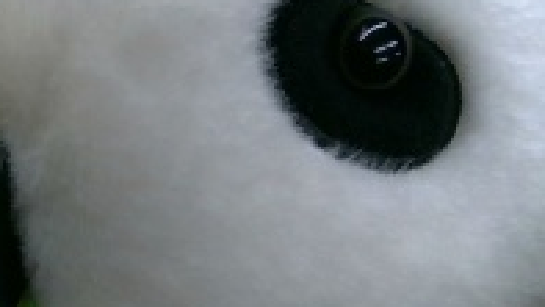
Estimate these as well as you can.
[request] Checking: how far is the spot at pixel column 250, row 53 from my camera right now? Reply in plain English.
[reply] Somewhere near 0.07 m.
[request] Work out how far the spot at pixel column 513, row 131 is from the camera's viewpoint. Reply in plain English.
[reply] Approximately 0.07 m.
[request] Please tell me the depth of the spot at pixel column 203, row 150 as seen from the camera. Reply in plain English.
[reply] The camera is 0.07 m from the spot at pixel column 203, row 150.
